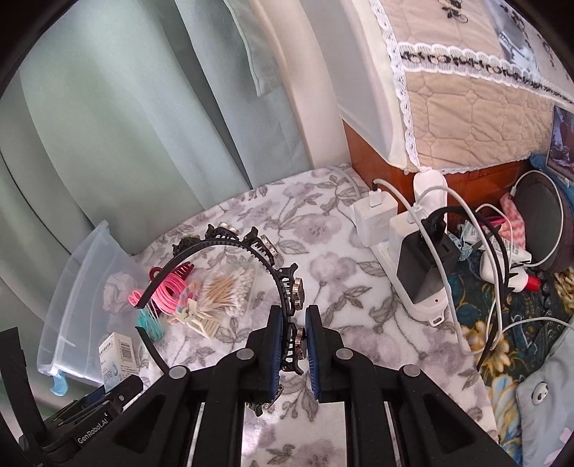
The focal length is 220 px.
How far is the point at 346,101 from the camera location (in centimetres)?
26.3

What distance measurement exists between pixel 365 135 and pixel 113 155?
0.435 m

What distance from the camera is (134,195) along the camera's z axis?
14.25 inches

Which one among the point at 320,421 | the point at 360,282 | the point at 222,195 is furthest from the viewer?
the point at 222,195

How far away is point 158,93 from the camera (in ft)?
0.737

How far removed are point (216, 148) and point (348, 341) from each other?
0.360 m

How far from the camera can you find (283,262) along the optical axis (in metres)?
0.311

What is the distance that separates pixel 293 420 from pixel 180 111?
0.443 metres

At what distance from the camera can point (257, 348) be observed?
3.39 inches

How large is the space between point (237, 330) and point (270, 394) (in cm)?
21.8

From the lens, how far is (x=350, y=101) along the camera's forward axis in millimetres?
249

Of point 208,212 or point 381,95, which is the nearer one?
point 381,95

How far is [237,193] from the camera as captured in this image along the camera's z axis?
0.439 metres

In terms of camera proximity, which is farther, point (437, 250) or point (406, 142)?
point (406, 142)

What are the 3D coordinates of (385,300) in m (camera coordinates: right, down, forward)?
(0.105, 0.053, 0.227)

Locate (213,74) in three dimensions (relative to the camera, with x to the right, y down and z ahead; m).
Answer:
(-0.117, -0.268, 0.234)

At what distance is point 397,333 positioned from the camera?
0.655ft

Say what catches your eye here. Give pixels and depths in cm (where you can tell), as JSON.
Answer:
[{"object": "quilted cover", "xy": [466, 83]}, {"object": "white power strip", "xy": [423, 308], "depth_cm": 18.3}, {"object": "black toothed headband", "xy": [229, 242], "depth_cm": 14.1}]
